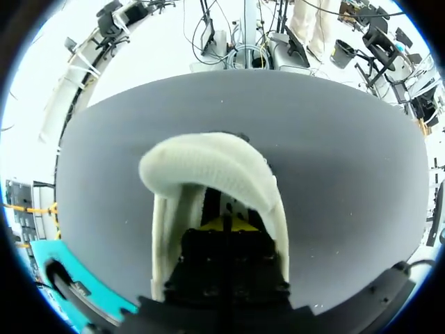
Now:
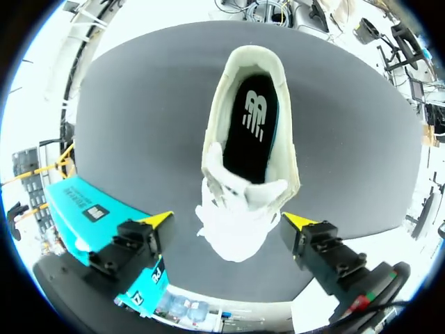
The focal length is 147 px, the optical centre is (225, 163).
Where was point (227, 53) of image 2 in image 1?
[191, 123]
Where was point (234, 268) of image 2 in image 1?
out of view
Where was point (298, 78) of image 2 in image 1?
[292, 144]
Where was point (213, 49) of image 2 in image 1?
[174, 119]
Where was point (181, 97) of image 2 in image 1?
[140, 189]
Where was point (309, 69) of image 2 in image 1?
[305, 125]
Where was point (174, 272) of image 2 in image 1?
out of view
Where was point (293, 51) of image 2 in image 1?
[281, 103]
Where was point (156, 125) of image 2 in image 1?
[120, 220]
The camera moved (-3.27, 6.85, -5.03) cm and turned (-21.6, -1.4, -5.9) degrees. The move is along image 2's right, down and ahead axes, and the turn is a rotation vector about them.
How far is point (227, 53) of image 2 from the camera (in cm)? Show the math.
Match in image 1: (191, 123)
Lens distortion: too large to triangulate
Depth by eye ~ 19.0 cm
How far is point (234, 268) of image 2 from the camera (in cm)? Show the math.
Match in image 1: out of view, so can't triangulate
Depth by eye ~ 26.8 cm
